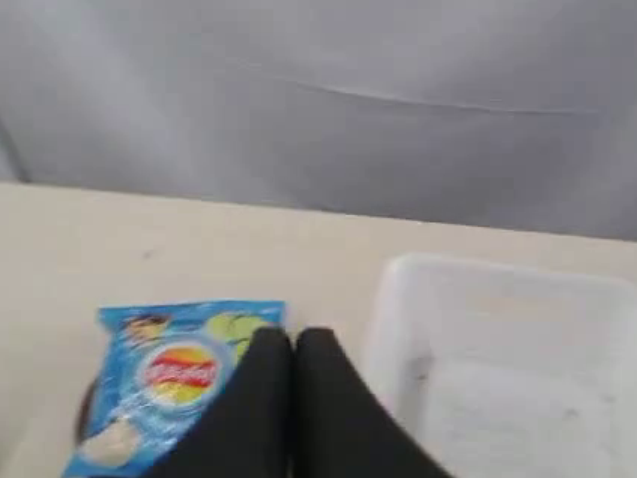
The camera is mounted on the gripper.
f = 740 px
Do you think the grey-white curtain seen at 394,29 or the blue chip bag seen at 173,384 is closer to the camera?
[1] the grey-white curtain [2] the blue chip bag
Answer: 2
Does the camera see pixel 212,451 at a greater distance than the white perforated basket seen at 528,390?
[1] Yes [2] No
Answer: 2
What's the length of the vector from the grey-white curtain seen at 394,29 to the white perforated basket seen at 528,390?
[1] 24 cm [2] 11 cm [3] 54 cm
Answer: 3
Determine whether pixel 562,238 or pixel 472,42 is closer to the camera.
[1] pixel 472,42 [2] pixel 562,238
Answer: 2
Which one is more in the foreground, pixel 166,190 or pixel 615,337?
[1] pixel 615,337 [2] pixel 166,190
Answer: 1
